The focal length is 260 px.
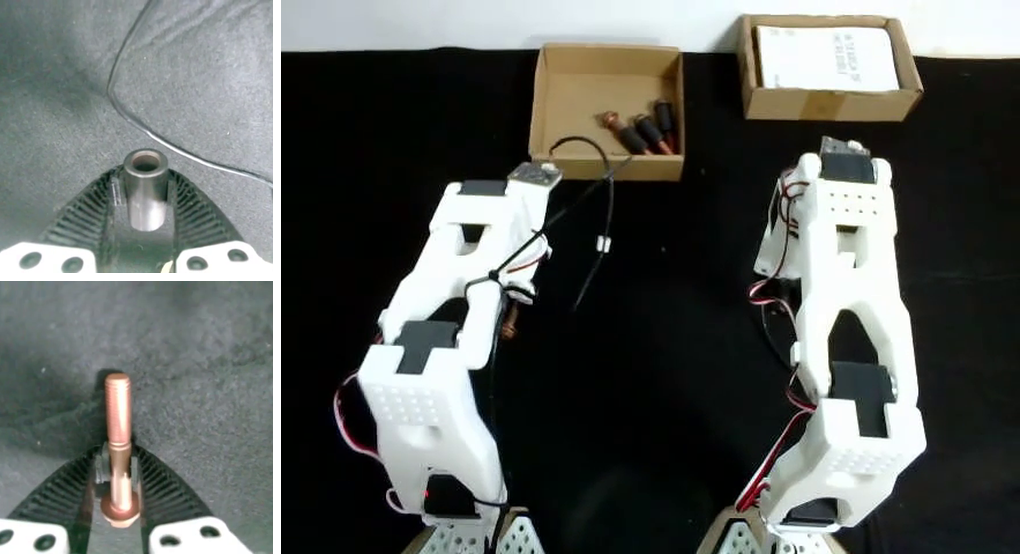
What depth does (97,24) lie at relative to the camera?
14.5 centimetres

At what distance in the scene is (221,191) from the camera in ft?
0.668

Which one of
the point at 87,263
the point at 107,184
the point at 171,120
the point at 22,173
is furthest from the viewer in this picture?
the point at 22,173

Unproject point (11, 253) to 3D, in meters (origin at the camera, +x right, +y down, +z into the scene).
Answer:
(-0.035, 0.033, 0.076)

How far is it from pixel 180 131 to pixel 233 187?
7.0 centimetres

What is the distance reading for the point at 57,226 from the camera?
9.0cm

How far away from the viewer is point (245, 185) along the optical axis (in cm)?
20.0

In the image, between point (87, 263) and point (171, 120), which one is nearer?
point (87, 263)

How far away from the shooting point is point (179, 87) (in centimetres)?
16.1

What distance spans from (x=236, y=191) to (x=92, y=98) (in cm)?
13.5

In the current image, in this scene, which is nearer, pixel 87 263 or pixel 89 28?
pixel 87 263

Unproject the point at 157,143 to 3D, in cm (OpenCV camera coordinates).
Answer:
(1.5, 0.5, 18.4)

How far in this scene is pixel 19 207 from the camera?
0.231 m

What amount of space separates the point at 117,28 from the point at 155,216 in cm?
10.4

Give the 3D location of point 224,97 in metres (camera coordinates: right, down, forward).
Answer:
(0.057, -0.026, 0.162)

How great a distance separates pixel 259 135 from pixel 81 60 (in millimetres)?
128

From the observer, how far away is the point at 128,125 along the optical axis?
0.585 feet

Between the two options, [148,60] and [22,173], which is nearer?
[148,60]

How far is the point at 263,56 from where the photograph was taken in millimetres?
146

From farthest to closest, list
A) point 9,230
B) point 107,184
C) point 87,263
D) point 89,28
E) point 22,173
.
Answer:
1. point 9,230
2. point 22,173
3. point 89,28
4. point 107,184
5. point 87,263

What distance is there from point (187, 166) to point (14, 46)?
0.451 feet

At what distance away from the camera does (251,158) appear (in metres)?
0.186

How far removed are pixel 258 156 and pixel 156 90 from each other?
0.304ft
